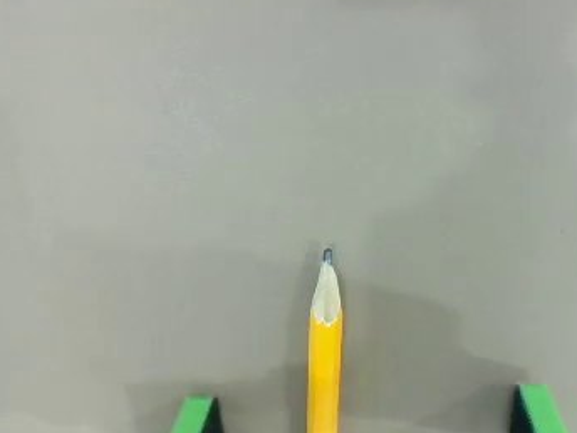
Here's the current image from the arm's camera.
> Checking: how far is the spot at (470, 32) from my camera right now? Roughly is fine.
around 12 cm
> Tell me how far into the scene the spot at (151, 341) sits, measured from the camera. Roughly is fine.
around 15 cm
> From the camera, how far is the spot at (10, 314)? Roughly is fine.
around 15 cm
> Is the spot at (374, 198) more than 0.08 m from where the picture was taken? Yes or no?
yes
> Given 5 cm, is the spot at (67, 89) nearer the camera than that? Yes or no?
no
